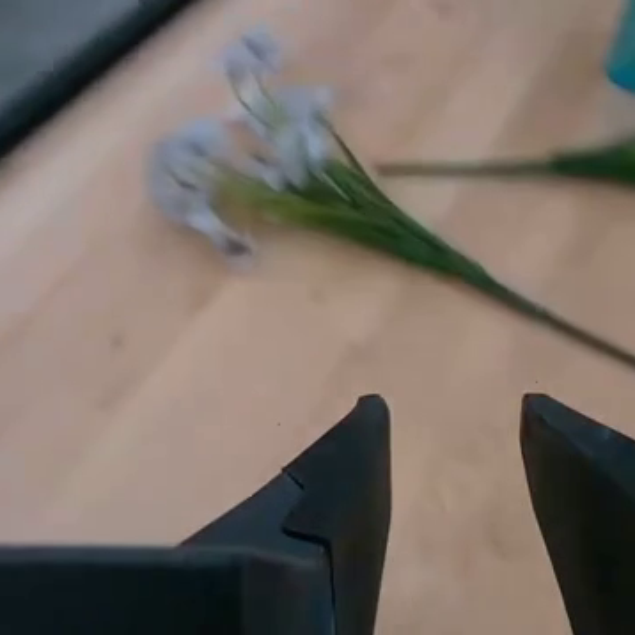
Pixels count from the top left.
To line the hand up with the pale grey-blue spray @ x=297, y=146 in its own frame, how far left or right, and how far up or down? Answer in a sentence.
In gripper coordinates, pointing the fingers straight at the pale grey-blue spray @ x=297, y=146 calls for a shift of 8.5 centimeters left and 3.5 centimeters up.
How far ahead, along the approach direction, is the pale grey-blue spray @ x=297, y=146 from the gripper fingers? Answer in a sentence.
I'd say 33.6 centimeters.
